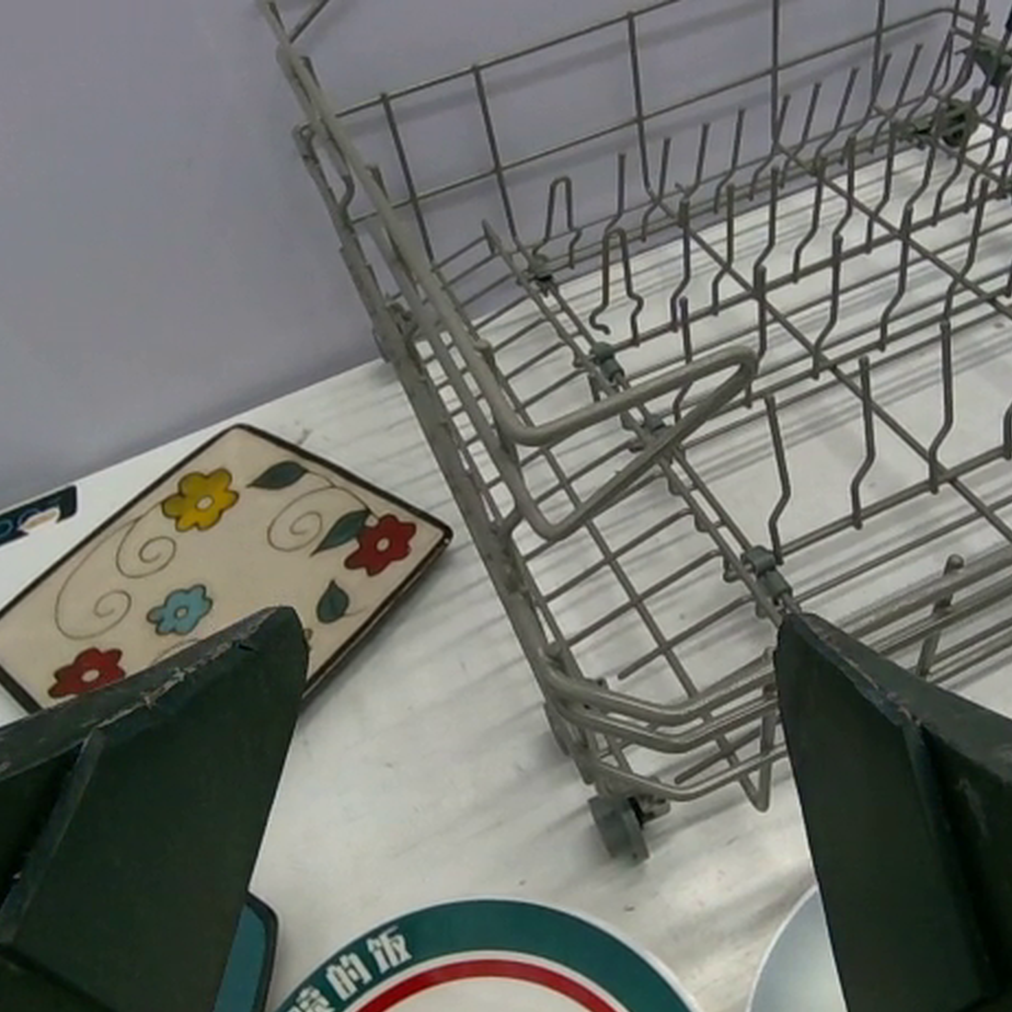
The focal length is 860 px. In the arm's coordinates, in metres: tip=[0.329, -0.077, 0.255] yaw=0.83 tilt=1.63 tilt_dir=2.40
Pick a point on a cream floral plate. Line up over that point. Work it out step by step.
Cream floral plate: at (255, 524)
Going straight down, the gripper lands at: (653, 994)
Offset right in the picture ≈ -0.229 m
Offset up in the picture ≈ 0.269 m
Picture right, in the arm's axes = (cos(yaw), sin(yaw)) = (cos(0.83), sin(0.83)) = (0.675, 0.738)
Picture up, in the arm's axes = (-sin(yaw), cos(yaw)) = (-0.738, 0.675)
Move = offset right × picture right + offset up × picture up = -0.229 × (0.675, 0.738) + 0.269 × (-0.738, 0.675) = (-0.353, 0.013) m
Goal = tip + move = (0.329, -0.077) + (-0.353, 0.013) = (-0.024, -0.064) m
Length of the move = √((-0.353)² + 0.013²) = 0.353 m
Lined up before moving (within 0.02 m)? 0.353 ≥ 0.02, so no
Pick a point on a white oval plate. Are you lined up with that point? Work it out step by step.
White oval plate: at (483, 973)
Going straight down, the gripper lands at: (653, 994)
Offset right in the picture ≈ -0.068 m
Offset up in the picture ≈ 0.012 m
Picture right, in the arm's axes = (cos(yaw), sin(yaw)) = (cos(0.83), sin(0.83)) = (0.675, 0.738)
Picture up, in the arm's axes = (-sin(yaw), cos(yaw)) = (-0.738, 0.675)
Move = offset right × picture right + offset up × picture up = -0.068 × (0.675, 0.738) + 0.012 × (-0.738, 0.675) = (-0.055, -0.042) m
Goal = tip + move = (0.329, -0.077) + (-0.055, -0.042) = (0.274, -0.119) m
Length of the move = √((-0.055)² + (-0.042)²) = 0.069 m
Lined up (within 0.02 m)? 0.069 ≥ 0.02, so no
